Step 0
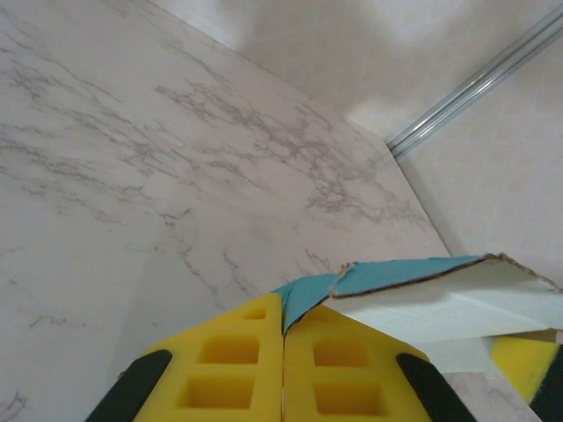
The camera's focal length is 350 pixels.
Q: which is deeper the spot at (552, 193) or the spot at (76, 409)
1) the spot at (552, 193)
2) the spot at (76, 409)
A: 1) the spot at (552, 193)
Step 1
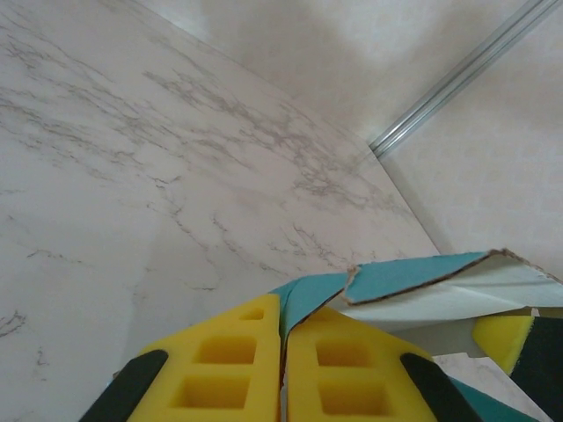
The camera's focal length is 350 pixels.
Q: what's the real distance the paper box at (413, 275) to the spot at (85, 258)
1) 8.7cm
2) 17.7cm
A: 2) 17.7cm
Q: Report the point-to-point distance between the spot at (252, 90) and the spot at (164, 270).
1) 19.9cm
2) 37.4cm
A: 2) 37.4cm
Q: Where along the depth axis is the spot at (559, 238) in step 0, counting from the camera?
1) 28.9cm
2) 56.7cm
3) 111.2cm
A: 2) 56.7cm
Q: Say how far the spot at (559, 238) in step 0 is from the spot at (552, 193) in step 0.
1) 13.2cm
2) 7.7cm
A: 2) 7.7cm
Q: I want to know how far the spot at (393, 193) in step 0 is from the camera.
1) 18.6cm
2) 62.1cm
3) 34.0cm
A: 2) 62.1cm
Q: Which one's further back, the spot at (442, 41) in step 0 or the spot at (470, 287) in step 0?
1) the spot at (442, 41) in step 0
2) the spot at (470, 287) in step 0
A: 1) the spot at (442, 41) in step 0
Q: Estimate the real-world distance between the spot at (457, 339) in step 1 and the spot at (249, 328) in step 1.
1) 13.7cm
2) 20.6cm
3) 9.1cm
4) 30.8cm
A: 2) 20.6cm
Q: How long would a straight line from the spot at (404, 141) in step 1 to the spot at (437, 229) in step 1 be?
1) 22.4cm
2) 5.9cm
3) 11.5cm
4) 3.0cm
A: 1) 22.4cm
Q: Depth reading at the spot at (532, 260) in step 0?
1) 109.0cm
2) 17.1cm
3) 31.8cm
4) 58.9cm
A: 4) 58.9cm
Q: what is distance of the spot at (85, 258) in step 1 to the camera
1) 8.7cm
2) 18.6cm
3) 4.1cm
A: 2) 18.6cm
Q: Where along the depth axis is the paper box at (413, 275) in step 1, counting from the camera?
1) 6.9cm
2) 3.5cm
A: 1) 6.9cm
